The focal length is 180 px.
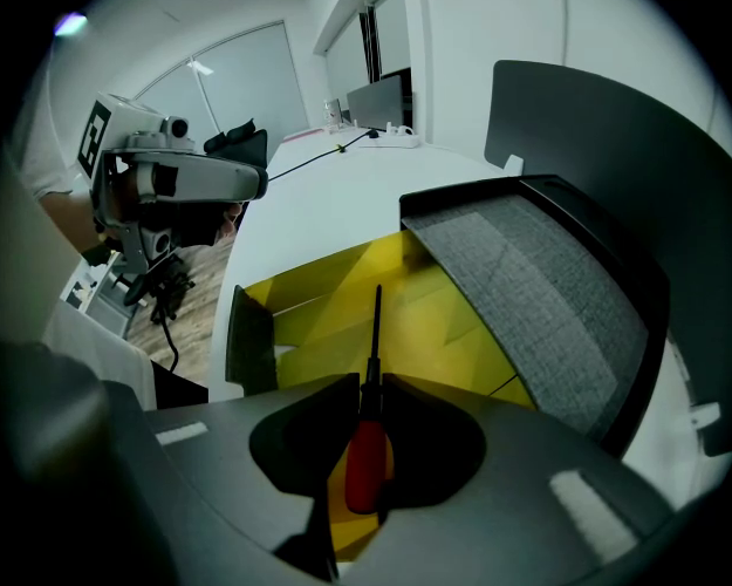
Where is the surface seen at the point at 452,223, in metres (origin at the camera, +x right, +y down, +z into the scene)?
(0.068, -0.055, 0.124)

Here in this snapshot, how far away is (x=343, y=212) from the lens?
0.266m

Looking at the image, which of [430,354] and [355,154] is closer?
[430,354]

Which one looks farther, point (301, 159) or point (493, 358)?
point (301, 159)

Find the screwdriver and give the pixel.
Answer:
(367, 454)

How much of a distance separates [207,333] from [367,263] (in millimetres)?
1646

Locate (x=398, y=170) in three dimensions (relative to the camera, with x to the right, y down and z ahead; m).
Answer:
(0.072, -0.274, 0.343)

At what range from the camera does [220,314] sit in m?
0.189

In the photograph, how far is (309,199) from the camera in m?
0.316

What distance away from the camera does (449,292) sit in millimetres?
155

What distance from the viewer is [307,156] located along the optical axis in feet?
1.889

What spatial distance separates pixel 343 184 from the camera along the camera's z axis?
0.333 meters

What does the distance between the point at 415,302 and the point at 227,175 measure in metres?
0.174

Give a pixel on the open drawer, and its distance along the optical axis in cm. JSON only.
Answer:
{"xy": [464, 332], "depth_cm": 13.2}

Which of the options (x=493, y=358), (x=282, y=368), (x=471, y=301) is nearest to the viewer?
(x=471, y=301)

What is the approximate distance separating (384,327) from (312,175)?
18.13 inches

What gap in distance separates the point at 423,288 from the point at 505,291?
3.16 inches

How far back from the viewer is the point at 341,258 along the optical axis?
0.147m

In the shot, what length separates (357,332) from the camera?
5.87 inches
